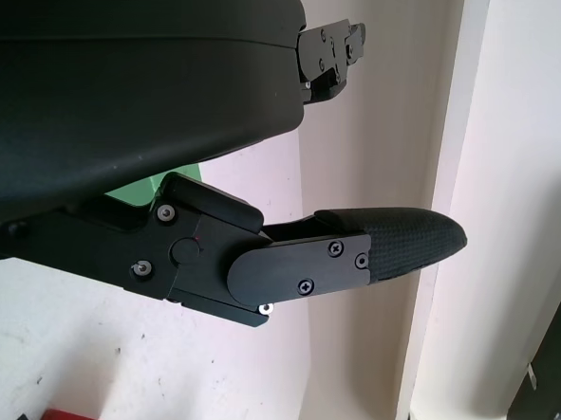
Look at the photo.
The estimated depth of the spot at pixel <537, 372> from the camera is 0.92 m.
The spot at pixel <43, 344> appears at a camera distance of 0.17 m.
In camera coordinates, the spot at pixel <347, 160> has a depth of 0.63 m.
Along the camera's viewing axis, the spot at pixel <445, 339> is 0.94 m out.
In this image, the depth of the spot at pixel <319, 396> is roughly 0.93 m.
Between the spot at pixel <492, 408> and the spot at pixel <508, 290>, the object deeper in the scene is the spot at pixel <492, 408>.
The estimated distance from the spot at pixel <347, 160> to the spot at pixel <445, 339> is 0.60 m.
